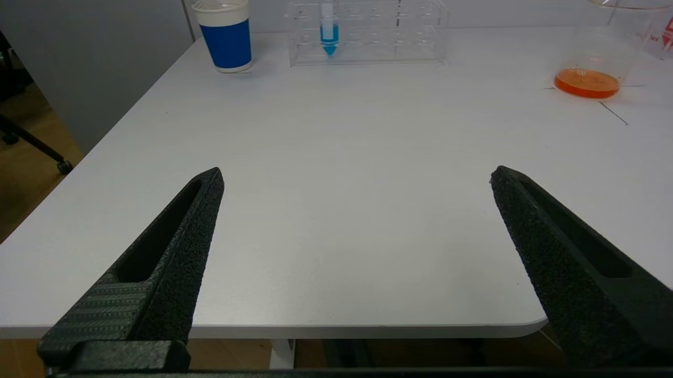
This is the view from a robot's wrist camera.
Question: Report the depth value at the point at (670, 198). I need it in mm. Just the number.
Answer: 296

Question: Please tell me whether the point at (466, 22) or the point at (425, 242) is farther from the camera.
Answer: point at (466, 22)

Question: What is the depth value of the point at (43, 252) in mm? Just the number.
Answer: 279

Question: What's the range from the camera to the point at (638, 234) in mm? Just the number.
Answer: 268

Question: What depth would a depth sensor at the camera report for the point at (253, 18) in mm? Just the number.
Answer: 668

